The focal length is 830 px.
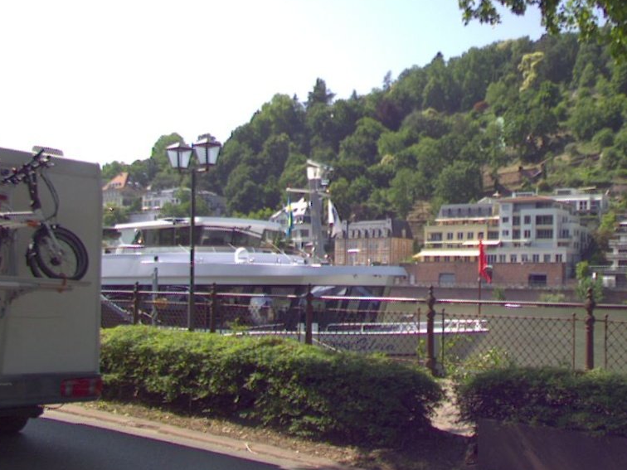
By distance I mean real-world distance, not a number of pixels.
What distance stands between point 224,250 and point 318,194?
4.43m

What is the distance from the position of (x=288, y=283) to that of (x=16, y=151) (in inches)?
911

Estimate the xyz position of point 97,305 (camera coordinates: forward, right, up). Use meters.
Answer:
(7.03, -1.79, -0.58)

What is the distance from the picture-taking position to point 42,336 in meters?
6.65

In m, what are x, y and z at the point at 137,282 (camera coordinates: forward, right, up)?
(6.48, -1.35, -0.36)

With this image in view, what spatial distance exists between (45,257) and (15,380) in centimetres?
114

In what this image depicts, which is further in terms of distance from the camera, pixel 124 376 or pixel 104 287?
pixel 124 376

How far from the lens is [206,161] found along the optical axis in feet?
48.5

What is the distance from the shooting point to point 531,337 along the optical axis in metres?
10.6

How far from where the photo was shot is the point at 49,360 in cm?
670

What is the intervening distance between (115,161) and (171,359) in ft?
8.53

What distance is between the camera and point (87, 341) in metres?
6.96

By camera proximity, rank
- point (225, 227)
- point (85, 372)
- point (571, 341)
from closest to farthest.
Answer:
point (85, 372), point (571, 341), point (225, 227)

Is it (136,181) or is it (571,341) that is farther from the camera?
(571,341)

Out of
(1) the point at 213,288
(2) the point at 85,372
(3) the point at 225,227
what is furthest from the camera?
(3) the point at 225,227

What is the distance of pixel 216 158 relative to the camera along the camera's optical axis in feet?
48.9

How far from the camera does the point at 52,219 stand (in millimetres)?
6384

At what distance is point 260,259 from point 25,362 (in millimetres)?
27501

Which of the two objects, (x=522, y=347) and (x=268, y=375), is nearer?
(x=268, y=375)

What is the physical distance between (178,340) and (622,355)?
5290 mm

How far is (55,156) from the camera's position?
272 inches

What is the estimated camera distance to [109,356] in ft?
23.2

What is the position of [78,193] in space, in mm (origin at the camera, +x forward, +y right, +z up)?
(6430, -1770, 303)
